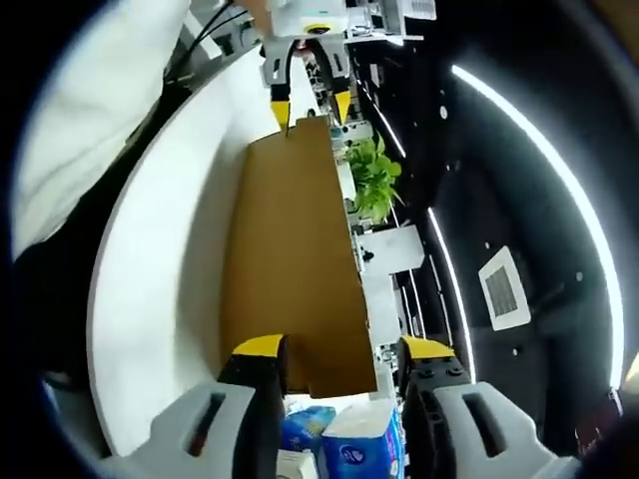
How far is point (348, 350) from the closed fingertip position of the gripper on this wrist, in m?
0.02

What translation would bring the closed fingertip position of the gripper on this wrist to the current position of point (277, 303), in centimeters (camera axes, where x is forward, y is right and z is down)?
(0.7, -5.2, -1.4)

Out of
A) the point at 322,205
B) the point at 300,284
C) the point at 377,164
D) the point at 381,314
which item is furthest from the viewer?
the point at 381,314

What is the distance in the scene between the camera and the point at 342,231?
0.15 meters

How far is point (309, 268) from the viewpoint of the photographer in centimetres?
14.0

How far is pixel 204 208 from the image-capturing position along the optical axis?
0.504 ft

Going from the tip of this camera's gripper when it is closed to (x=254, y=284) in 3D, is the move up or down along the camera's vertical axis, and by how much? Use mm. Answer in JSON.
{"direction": "up", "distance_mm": 24}

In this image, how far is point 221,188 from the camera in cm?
18.3

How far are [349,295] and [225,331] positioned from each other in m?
0.11

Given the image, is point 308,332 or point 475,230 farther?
point 475,230

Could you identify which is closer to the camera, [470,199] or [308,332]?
[308,332]

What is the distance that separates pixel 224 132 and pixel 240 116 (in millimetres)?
64

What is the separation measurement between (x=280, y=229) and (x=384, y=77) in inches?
233.23

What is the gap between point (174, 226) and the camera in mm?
116

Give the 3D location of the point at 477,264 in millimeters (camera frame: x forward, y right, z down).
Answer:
(2817, 2253, 350)

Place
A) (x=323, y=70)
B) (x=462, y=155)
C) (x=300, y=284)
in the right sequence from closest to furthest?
1. (x=300, y=284)
2. (x=323, y=70)
3. (x=462, y=155)

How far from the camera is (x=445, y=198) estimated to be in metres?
3.51

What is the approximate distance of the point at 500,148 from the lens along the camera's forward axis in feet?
5.66

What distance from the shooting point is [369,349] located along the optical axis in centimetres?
11.1

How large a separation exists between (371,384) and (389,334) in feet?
3.96

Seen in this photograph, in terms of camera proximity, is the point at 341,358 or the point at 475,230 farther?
the point at 475,230

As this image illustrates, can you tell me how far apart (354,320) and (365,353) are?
2.2 centimetres

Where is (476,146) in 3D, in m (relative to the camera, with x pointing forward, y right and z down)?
(2.181, 1.907, -1.326)

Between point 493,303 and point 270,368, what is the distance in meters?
3.15

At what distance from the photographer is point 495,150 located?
183.2cm

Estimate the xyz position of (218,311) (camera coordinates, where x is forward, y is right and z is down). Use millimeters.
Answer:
(145, -97, 56)

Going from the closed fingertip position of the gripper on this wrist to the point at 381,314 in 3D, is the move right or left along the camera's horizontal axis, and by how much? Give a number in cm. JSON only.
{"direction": "right", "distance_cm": 26.5}
